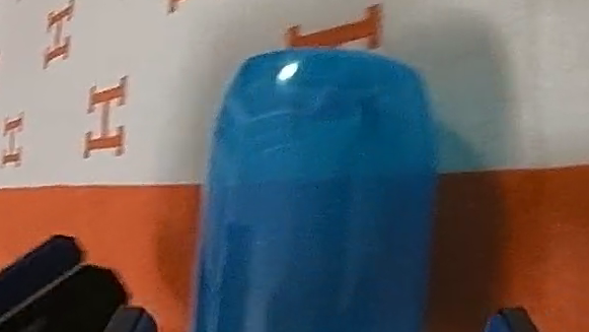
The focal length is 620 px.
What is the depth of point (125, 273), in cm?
30.6
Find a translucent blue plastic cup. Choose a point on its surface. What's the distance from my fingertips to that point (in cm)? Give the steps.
Where the fingertips would meet: at (325, 325), depth: about 12.9 cm
Translucent blue plastic cup: at (320, 181), depth: about 14.8 cm
Forward = object depth - fingertip depth = 14.8 - 12.9 = 1.9 cm
Right of the fingertips: about -0.1 cm
Down from the fingertips: about -3.0 cm
Distance = sqrt(forward^2 + right^2 + down^2) = sqrt(1.9^2 + (-0.1)^2 + (-3.0)^2) = 3.6 cm
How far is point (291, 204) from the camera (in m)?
0.148
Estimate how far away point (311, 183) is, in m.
0.148
